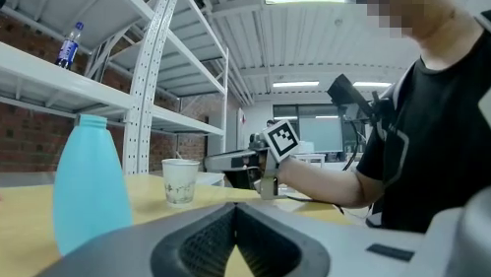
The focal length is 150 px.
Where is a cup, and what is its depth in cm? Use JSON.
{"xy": [180, 180], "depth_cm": 25.3}
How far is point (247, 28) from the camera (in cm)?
222.1
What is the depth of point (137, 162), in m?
0.505
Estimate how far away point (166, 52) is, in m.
0.821
